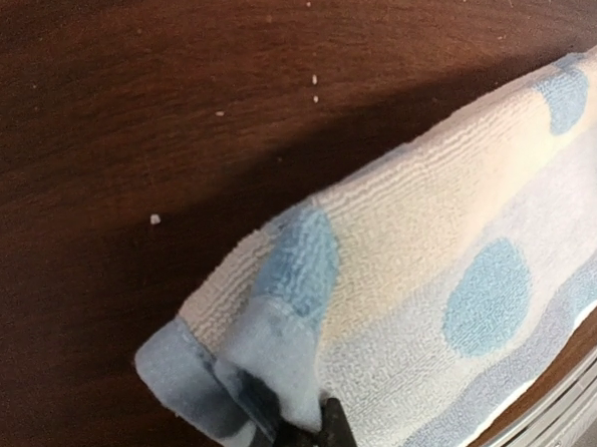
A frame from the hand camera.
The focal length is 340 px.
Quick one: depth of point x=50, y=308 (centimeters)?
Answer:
About 7.5 cm from the camera.
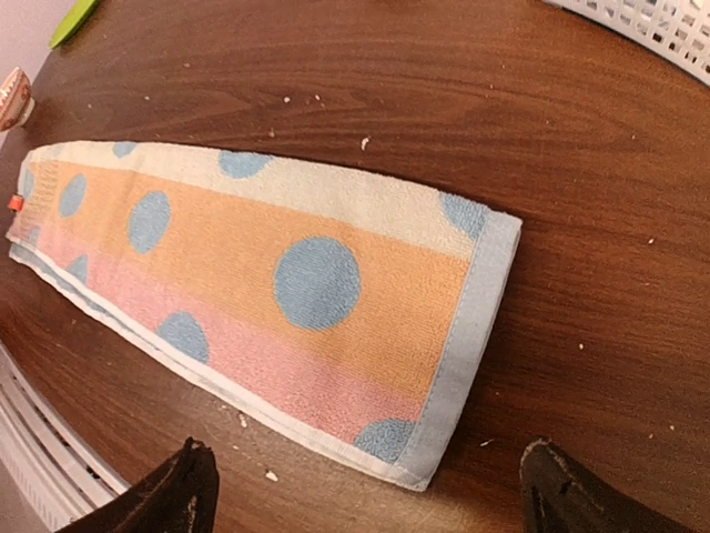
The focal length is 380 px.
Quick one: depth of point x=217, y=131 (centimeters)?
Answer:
About 23.1 cm from the camera.
